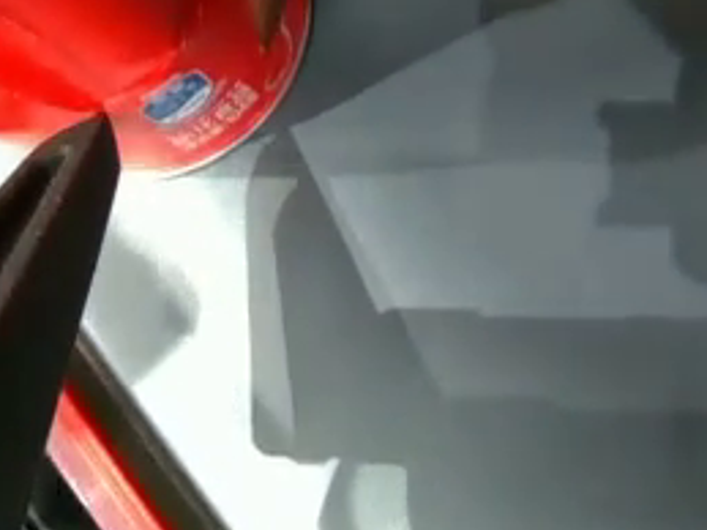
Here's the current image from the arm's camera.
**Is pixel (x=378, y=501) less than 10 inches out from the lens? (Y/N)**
Y

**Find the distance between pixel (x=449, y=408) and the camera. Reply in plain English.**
The camera sees pixel (x=449, y=408) at a depth of 6.8 inches.

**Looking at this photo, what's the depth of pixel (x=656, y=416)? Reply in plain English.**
Along the camera's viewing axis, pixel (x=656, y=416) is 6.7 inches out.

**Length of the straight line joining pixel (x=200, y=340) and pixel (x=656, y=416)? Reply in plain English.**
The 3D distance between pixel (x=200, y=340) and pixel (x=656, y=416) comes to 3.5 inches.

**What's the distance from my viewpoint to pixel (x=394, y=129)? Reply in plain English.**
Pixel (x=394, y=129) sits 7.0 inches from the camera.

